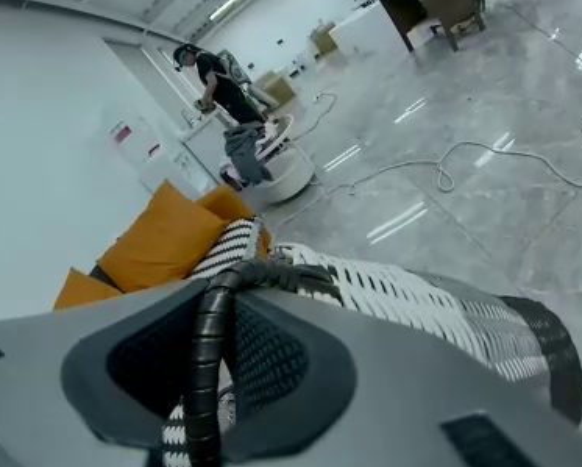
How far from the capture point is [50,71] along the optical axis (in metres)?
0.80

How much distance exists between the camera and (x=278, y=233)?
146.6 cm

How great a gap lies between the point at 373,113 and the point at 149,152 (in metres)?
1.74

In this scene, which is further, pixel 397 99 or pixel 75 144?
pixel 397 99

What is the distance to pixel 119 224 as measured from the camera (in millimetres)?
1078

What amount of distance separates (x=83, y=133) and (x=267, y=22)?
535.1 centimetres

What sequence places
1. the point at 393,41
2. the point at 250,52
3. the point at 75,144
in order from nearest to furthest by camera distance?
the point at 75,144
the point at 393,41
the point at 250,52

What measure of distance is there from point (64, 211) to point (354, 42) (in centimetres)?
417.4

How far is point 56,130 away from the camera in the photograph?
0.81 meters

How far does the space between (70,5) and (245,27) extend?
14.194 ft

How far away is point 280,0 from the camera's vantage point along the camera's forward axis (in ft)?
12.53

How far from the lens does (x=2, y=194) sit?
0.50 m

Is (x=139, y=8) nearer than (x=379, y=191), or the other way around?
(x=379, y=191)

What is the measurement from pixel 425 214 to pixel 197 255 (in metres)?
0.93

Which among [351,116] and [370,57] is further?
[370,57]

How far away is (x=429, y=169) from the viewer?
109.0cm

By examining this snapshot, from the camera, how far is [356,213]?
1.22m

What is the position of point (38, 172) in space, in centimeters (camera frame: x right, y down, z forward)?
(-116.5, -21.1, 68.0)

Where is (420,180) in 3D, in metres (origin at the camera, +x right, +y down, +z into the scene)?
(0.615, -0.217, 1.091)

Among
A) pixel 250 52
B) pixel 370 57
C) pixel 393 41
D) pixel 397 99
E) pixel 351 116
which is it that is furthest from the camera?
pixel 250 52

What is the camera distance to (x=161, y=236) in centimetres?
86.2

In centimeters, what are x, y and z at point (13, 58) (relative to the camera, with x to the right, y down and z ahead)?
(-165.8, -97.8, 51.7)

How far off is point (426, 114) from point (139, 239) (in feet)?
5.70
